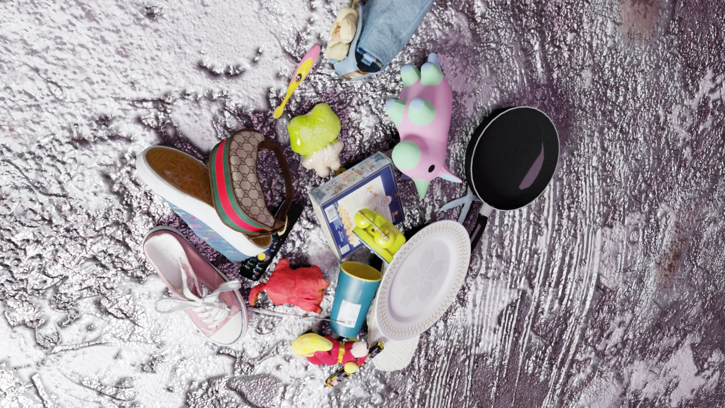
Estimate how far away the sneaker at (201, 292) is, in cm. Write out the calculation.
Edges: (142, 247), (245, 333)
True span across the view ≈ 20.9 cm
Apparent span = √((245 - 142)² + (333 - 247)²) = 134 px
Focal length ≈ 520 px
Distance from the camera = focal length × true span / apparent span = 520 × 20.9 / 134 = 81.1 cm
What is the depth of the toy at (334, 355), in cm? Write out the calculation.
Edges: (291, 346), (366, 359)
True span across the view ≈ 13.8 cm
Apparent span = √((366 - 291)² + (359 - 346)²) = 76 px
Distance from the camera = focal length × true span / apparent span = 520 × 13.8 / 76 = 94.4 cm
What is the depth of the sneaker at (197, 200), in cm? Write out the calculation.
Edges: (148, 147), (257, 255)
True span across the view ≈ 23.4 cm
Apparent span = √((257 - 148)² + (255 - 147)²) = 153 px
Distance from the camera = focal length × true span / apparent span = 520 × 23.4 / 153 = 79.5 cm
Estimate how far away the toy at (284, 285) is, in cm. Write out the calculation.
Edges: (252, 288), (323, 297)
True span across the view ≈ 12.2 cm
Apparent span = √((323 - 252)² + (297 - 288)²) = 72 px
Distance from the camera = focal length × true span / apparent span = 520 × 12.2 / 72 = 88.1 cm
